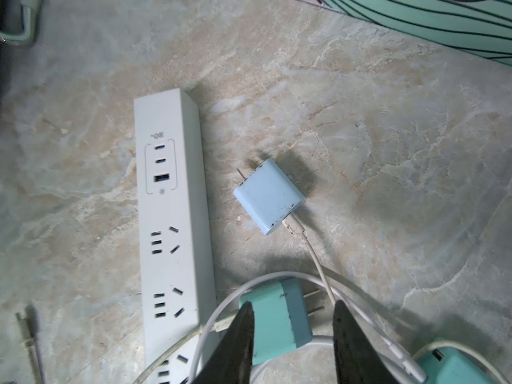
> From the camera, which is not to the right of the other, the white power strip or the pale blue adapter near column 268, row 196?
the white power strip
> Once the photo is flipped left to right, which side of the frame holds the white power strip, right or left?
right
> Sweeping upward from the bottom border of the picture, would the pale blue adapter be reached after the white power strip?
yes
